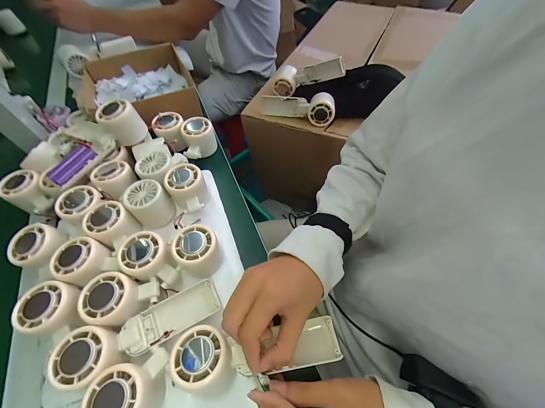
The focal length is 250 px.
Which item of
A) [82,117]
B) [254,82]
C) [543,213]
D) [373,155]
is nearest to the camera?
[543,213]

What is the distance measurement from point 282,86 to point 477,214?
50.7 centimetres

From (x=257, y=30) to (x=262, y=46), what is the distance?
0.061 meters

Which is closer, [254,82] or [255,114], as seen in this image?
[255,114]

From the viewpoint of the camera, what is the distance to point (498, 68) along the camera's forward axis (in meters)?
0.179

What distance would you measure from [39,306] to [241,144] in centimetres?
96.8

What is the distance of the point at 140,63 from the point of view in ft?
1.860

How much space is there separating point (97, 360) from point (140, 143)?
1.061 feet

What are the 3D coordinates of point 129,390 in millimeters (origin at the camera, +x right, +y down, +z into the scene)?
(-133, 173, 228)

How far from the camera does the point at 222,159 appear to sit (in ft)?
1.571

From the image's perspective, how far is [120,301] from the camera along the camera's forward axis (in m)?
0.274

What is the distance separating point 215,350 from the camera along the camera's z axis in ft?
0.784

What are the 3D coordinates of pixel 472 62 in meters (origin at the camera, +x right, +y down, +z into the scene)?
(0.155, -0.110, 0.191)

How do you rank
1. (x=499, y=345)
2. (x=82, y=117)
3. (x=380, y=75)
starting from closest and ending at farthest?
(x=499, y=345) → (x=82, y=117) → (x=380, y=75)

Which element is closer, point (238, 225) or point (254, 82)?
point (238, 225)

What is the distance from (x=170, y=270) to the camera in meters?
0.310

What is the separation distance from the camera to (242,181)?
43.46 inches

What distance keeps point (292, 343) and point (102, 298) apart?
211mm

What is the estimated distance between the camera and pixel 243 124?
607 mm

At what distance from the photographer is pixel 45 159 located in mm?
406

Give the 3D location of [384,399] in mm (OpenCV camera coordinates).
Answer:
(104, 182, 228)

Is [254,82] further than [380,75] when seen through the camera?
Yes

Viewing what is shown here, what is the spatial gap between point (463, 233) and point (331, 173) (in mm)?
208
